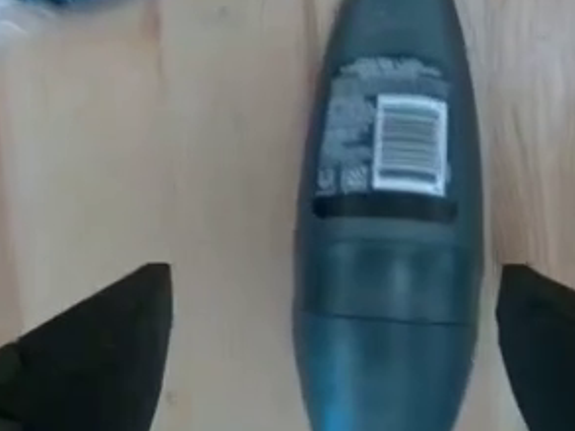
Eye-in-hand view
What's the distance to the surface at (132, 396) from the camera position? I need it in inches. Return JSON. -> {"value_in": 3.4}
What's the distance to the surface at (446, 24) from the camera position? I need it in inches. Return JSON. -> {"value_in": 6.0}
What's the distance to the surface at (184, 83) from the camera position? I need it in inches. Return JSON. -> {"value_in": 6.9}
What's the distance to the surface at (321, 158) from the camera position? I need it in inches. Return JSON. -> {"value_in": 5.8}
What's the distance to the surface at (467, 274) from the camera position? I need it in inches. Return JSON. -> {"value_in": 5.7}
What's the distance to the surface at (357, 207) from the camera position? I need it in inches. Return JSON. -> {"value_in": 5.5}
